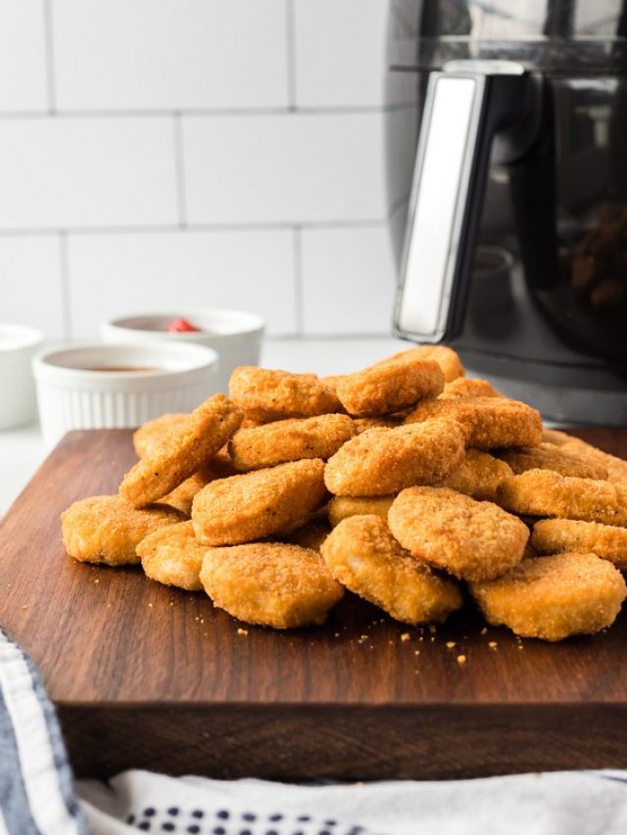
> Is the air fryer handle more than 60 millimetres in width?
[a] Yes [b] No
b
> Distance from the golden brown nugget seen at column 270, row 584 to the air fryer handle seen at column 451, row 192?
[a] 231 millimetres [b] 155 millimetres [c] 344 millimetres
a
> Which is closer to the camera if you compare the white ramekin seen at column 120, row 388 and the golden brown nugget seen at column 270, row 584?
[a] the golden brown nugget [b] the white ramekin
a
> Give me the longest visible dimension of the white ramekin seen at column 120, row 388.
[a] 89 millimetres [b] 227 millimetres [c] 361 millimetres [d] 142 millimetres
a
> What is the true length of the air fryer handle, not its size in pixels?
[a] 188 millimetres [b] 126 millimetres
b
